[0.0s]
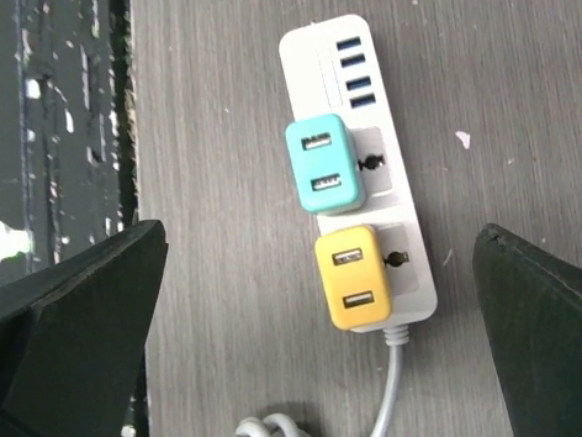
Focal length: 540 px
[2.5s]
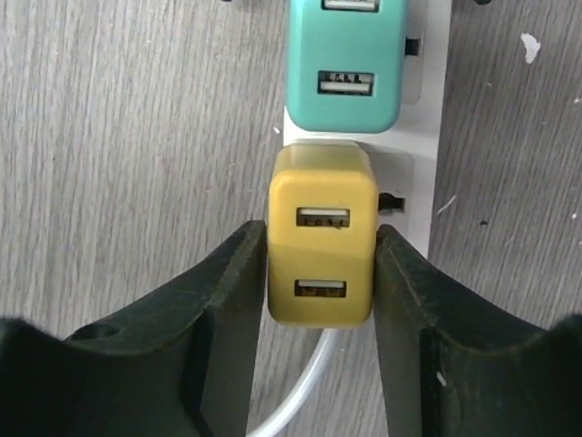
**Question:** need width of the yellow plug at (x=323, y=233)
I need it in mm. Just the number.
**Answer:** 25

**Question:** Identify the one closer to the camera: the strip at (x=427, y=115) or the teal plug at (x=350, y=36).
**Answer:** teal plug

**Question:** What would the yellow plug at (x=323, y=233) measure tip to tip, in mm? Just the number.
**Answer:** 45

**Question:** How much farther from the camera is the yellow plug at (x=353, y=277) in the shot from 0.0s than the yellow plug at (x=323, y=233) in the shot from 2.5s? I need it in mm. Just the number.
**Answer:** 94

